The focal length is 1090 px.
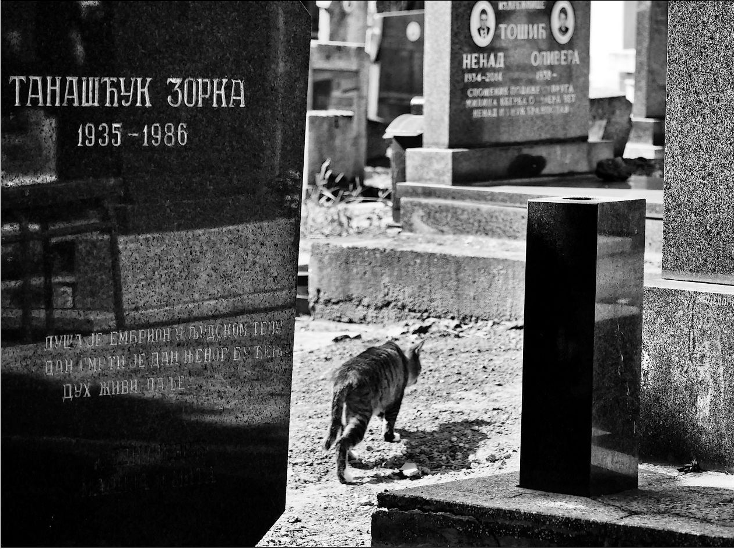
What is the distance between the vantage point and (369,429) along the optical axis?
17.8ft

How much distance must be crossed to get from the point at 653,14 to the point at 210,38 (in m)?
10.3

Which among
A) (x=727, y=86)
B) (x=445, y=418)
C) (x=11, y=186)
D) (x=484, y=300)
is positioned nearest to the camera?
(x=11, y=186)

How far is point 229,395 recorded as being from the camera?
396cm

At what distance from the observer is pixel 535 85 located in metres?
8.29

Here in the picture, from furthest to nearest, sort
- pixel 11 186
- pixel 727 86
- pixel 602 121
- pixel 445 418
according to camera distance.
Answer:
pixel 602 121
pixel 445 418
pixel 727 86
pixel 11 186

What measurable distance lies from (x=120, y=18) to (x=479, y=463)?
98.6 inches

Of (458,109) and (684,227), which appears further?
(458,109)

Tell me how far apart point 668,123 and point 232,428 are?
203cm

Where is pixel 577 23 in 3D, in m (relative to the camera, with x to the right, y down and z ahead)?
(1.63, -1.95, 8.42)

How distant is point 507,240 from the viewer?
24.0 ft

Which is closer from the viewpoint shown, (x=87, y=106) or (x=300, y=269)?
(x=87, y=106)

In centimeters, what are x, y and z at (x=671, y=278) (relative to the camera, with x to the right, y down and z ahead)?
(118, 1, 421)

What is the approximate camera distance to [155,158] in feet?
11.9

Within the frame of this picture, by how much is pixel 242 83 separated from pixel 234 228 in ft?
1.68

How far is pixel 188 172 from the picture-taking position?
12.2ft

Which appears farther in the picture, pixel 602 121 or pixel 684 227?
pixel 602 121

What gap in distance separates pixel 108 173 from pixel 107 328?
0.52 meters

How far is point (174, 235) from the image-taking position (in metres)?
3.73

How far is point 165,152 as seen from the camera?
12.0 ft

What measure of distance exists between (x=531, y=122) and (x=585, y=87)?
669 mm

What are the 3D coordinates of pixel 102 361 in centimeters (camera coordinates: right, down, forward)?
(-88, 29, 362)

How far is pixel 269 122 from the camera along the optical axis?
3.91 meters
